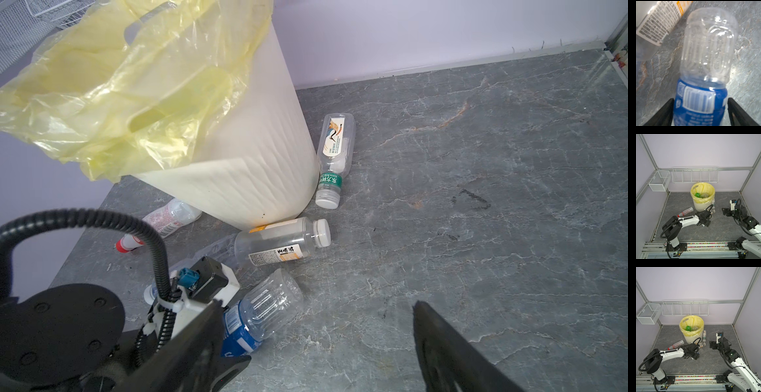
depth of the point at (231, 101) around 19.0 cm
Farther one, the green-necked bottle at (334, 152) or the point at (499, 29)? the point at (499, 29)
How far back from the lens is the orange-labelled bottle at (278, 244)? around 33.0 cm
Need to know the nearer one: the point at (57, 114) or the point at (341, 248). the point at (57, 114)
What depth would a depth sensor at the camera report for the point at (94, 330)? around 15.8 cm
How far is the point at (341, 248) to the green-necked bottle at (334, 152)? around 14.9 cm
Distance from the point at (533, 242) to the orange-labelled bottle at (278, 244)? around 34.2 cm
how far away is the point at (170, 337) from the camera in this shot around 21.3 cm
